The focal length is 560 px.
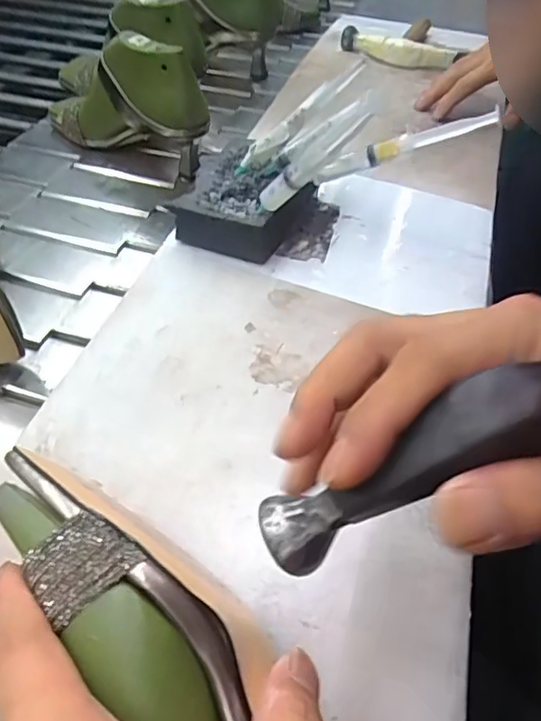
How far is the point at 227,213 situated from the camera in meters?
0.416

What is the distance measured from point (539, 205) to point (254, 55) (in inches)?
18.33

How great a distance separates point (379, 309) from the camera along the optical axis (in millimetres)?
400

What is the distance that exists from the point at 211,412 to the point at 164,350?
5.8cm

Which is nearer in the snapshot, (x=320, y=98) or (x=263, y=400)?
(x=263, y=400)

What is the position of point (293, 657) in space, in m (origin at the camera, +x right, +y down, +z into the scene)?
(0.008, 0.102, 0.191)

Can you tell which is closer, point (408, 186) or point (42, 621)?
point (42, 621)

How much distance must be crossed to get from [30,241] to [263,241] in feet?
0.828

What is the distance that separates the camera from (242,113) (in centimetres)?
72.4

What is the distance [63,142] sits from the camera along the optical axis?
2.166 feet

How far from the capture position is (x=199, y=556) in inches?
10.63

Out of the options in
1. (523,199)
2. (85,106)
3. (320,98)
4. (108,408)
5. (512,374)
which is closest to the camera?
(512,374)

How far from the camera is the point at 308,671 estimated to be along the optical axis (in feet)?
0.622

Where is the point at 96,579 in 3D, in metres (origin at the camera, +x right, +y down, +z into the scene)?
(-0.058, 0.072, 0.184)

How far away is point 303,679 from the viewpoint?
18.5 cm

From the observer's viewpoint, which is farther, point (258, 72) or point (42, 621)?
point (258, 72)

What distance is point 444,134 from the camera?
0.385m

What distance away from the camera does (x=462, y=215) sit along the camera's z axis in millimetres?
483

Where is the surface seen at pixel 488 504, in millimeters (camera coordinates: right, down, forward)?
(59, 39, 150)

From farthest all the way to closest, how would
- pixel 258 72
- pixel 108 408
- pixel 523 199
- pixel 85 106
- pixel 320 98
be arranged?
1. pixel 258 72
2. pixel 85 106
3. pixel 523 199
4. pixel 320 98
5. pixel 108 408

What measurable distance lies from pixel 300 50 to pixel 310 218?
2.041ft

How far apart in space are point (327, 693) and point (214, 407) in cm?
15.9

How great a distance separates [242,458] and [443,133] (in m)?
0.260
